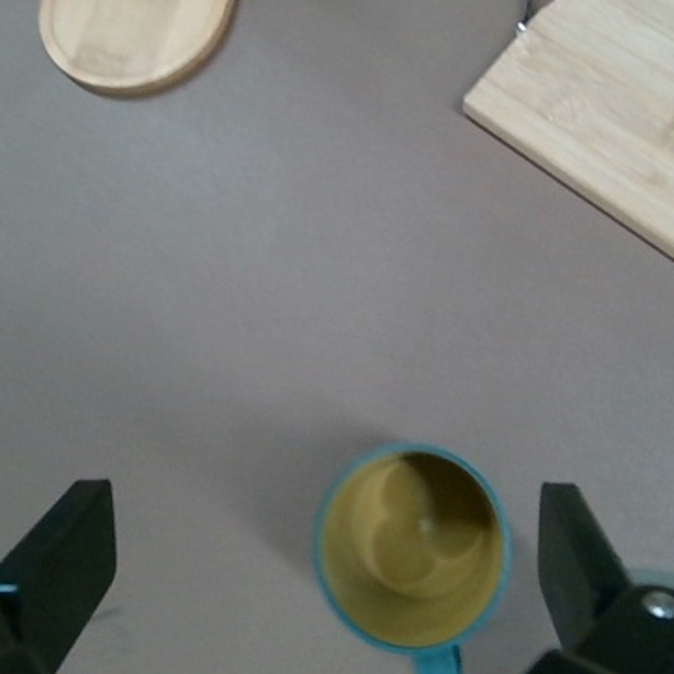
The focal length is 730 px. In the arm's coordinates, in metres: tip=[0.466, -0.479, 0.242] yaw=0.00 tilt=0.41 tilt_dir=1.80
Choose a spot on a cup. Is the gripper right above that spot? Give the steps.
Cup: at (413, 546)
Where the gripper would land: (399, 498)
Error right in the image ≈ 0.007 m
Error up in the image ≈ -0.024 m
Image right, in the arm's axes = (cos(yaw), sin(yaw)) = (cos(0.00), sin(0.00)) = (1.000, 0.000)
Image up, in the arm's axes = (-sin(yaw), cos(yaw)) = (0.000, 1.000)
Move = error right × image right + error up × image up = 0.007 × (1.000, 0.000) + (-0.024) × (0.000, 1.000) = (0.007, -0.024) m
New position = tip + move = (0.466, -0.479) + (0.007, -0.024) = (0.473, -0.503) m
Distance to move = √(0.007² + (-0.024)²) = 0.025 m
Lined up (within 0.02 m)? 0.025 ≥ 0.02, so no
